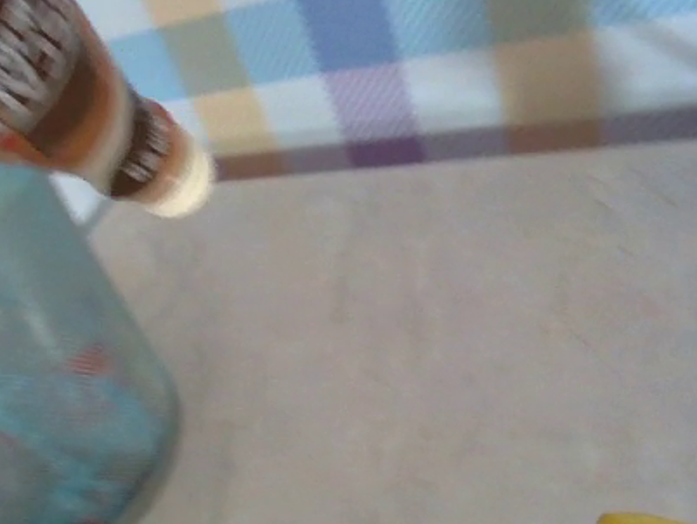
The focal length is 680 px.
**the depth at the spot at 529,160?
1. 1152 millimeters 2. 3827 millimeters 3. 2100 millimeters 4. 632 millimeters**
4. 632 millimeters

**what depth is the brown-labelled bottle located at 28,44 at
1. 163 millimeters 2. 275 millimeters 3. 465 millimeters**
1. 163 millimeters

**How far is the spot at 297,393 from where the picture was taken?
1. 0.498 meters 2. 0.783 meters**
1. 0.498 meters

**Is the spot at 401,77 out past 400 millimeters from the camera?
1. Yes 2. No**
1. Yes

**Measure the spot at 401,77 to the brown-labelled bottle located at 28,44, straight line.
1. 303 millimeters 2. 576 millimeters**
2. 576 millimeters

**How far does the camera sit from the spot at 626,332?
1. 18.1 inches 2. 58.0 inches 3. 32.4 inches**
1. 18.1 inches

